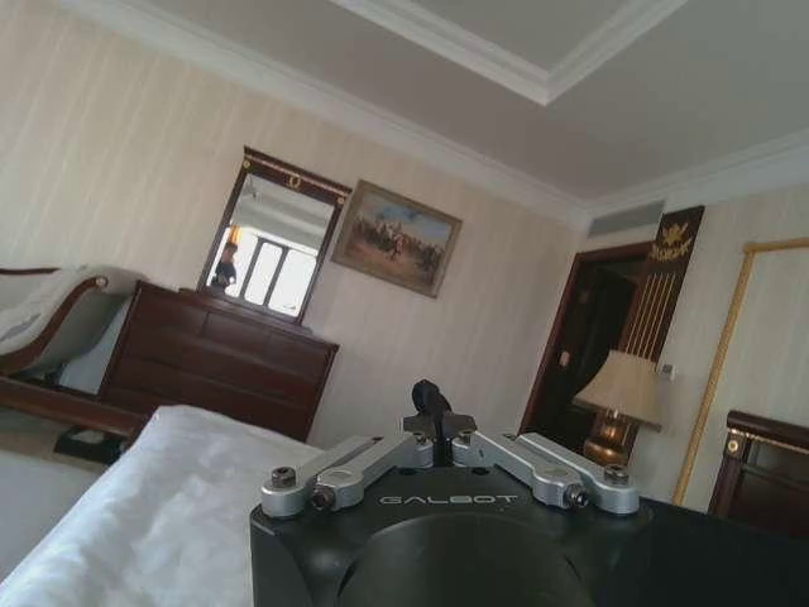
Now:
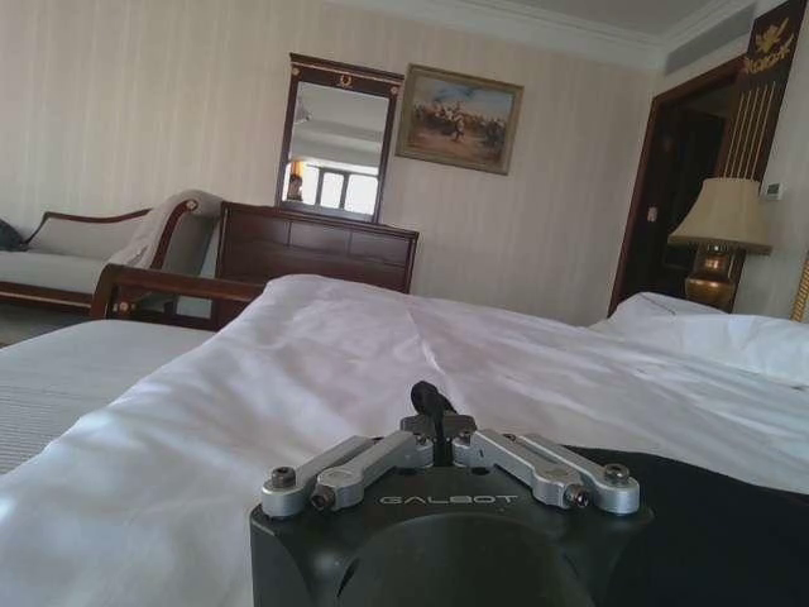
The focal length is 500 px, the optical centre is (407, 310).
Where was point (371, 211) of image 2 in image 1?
[297, 309]
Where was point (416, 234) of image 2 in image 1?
[336, 346]
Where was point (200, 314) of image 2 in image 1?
[87, 388]
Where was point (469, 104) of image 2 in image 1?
[410, 226]
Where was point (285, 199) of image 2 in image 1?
[208, 284]
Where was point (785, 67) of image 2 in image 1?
[684, 263]
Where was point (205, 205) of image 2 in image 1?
[116, 283]
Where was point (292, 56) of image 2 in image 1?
[246, 149]
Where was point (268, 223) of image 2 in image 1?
[183, 310]
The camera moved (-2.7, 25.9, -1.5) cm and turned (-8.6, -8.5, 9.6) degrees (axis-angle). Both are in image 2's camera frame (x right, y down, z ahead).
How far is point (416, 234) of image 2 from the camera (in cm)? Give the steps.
Same point in image 1: (336, 346)
Lens distortion: small
Without the rotation = (336, 346) rotated by (8.6, 8.5, -9.6) degrees = (411, 276)
Shift in y = 276 − 234 = 42 px
Pixels from centre = 276 − 310 = -34 px
Depth = (focal length × move down − pixels from centre × move ahead) / shift = (500 × 25.9 − (-34) × (-1.5)) / 42 = (12950 − 51) / 42 = 12899 / 42 = 307.1 cm
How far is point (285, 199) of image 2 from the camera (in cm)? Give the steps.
Same point in image 1: (208, 284)
Lens distortion: small
Without the rotation = (208, 284) rotated by (8.6, 8.5, -9.6) degrees = (280, 238)
Shift in y = 238 − 199 = 39 px
Pixels from centre = 238 − 310 = -72 px
Depth = (focal length × move down − pixels from centre × move ahead) / shift = (500 × 25.9 − (-72) × (-1.5)) / 39 = (12950 − 108) / 39 = 12842 / 39 = 329.3 cm
